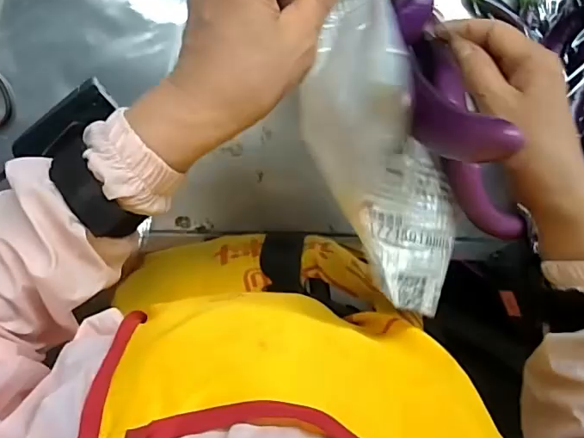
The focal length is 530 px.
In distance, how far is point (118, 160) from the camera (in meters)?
0.260

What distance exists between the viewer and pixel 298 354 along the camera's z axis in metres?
0.229

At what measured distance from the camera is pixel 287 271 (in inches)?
15.31

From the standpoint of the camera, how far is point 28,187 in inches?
10.07

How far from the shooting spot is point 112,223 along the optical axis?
0.270 m

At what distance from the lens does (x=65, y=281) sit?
264 mm

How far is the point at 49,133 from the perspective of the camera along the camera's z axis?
294 mm

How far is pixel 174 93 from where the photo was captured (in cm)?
26.8

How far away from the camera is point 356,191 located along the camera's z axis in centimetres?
28.2

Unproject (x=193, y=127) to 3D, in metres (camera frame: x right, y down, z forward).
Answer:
(-0.049, -0.047, 0.264)

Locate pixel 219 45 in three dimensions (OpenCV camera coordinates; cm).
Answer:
(-3.3, -8.8, 25.7)
